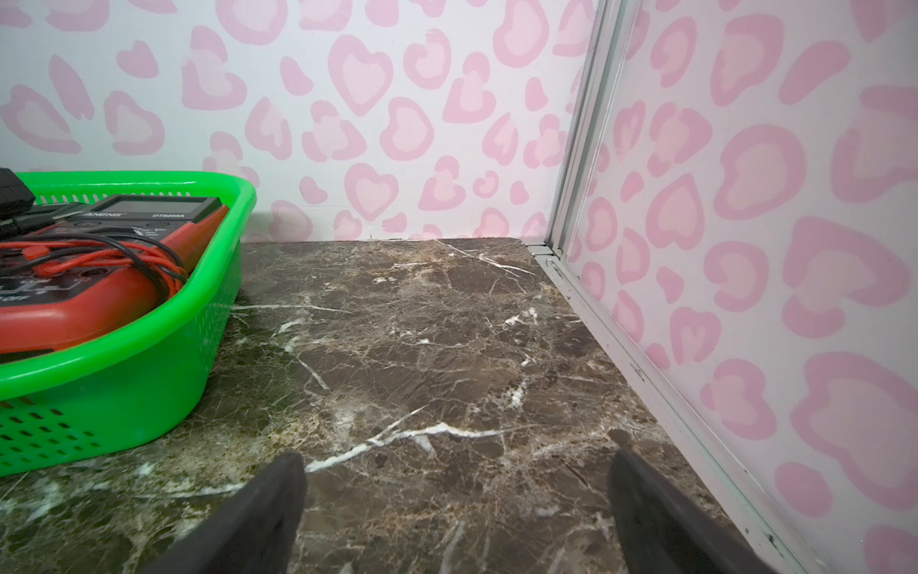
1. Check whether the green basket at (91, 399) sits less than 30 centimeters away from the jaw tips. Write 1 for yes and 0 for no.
1
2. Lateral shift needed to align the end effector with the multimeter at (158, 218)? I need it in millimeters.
Something like 223 millimeters left.
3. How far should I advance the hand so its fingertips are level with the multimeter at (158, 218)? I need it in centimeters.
Close to 17.0 centimeters.
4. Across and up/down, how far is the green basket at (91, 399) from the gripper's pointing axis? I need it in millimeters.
The gripper should go 187 millimeters left and 32 millimeters down.
